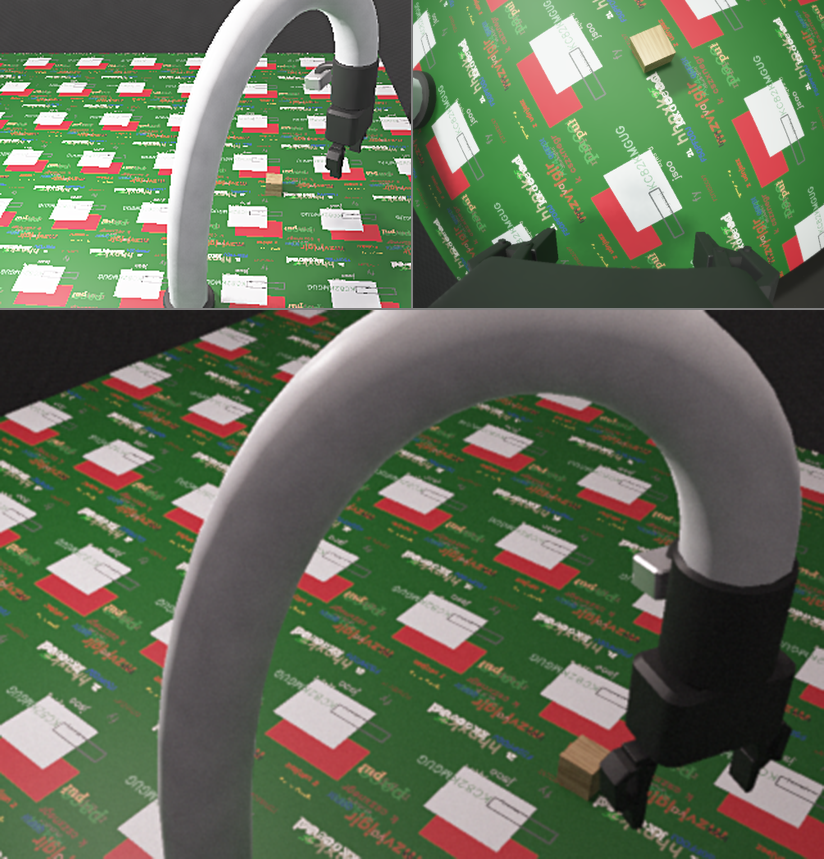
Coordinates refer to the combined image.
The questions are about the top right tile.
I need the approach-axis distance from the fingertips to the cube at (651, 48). 0.113 m
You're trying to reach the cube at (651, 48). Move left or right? Right
